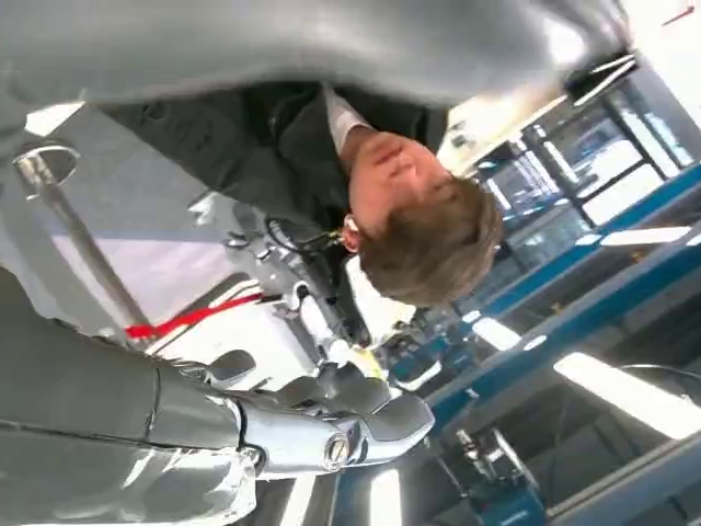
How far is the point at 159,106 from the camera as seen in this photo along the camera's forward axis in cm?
52.5

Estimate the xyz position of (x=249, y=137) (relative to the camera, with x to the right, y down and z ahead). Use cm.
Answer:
(-13.2, -16.2, 60.3)

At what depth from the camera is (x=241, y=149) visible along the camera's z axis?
23.65 inches

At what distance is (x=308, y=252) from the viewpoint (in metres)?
2.026

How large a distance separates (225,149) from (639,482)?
2370 millimetres

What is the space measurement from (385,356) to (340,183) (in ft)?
4.970

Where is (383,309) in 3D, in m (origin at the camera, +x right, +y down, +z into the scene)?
(0.129, 0.189, 1.941)

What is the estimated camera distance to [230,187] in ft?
2.084

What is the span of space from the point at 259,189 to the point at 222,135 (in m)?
0.091

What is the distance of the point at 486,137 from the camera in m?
2.904

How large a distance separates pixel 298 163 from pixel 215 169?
11.1 centimetres

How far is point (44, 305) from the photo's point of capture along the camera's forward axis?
3.739 feet

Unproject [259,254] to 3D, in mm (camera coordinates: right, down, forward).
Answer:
(-414, -37, 2103)

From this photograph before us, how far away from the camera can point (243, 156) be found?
606 millimetres

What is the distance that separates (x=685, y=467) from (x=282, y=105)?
2.394 m

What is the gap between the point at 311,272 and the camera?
1991 mm

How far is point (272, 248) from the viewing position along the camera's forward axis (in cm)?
208.2
